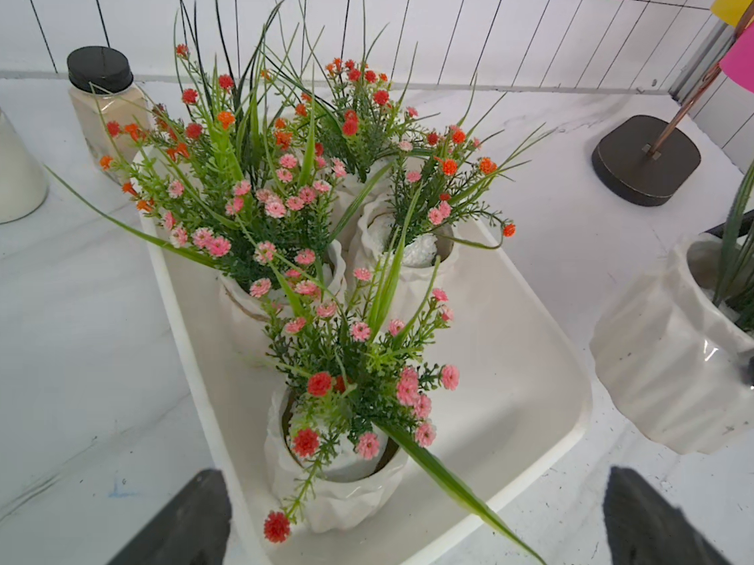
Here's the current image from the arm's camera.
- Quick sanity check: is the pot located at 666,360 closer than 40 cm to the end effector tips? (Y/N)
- Y.
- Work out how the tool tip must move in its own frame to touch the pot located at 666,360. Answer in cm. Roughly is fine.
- Right by 13 cm; down by 7 cm; forward by 11 cm.
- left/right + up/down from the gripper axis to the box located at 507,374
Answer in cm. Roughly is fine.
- Right by 9 cm; down by 19 cm.
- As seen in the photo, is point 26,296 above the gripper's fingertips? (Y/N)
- Y.
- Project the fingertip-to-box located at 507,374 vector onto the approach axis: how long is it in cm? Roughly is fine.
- Approx. 24 cm.
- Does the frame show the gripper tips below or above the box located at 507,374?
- Below.
